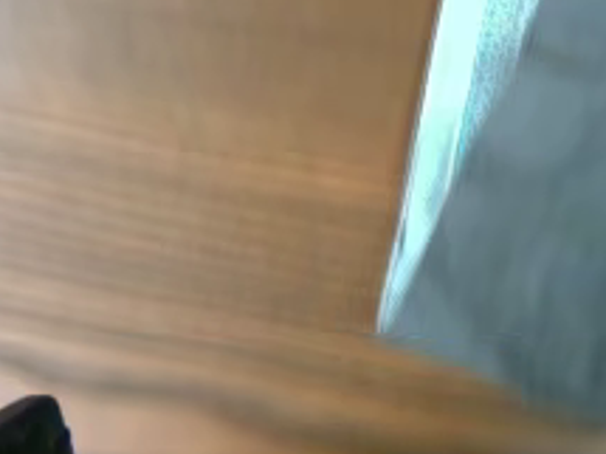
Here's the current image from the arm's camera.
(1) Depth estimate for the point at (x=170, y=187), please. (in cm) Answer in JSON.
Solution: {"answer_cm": 40.9}
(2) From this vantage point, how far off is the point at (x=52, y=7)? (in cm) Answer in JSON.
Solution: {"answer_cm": 39.7}
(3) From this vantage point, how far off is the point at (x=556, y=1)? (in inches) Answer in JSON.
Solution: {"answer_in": 15.9}
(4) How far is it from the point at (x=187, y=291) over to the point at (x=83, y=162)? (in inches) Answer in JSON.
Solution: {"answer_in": 2.7}
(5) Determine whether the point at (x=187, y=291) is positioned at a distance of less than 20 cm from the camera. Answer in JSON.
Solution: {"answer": false}
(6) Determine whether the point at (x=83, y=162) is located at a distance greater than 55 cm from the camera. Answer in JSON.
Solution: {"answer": false}
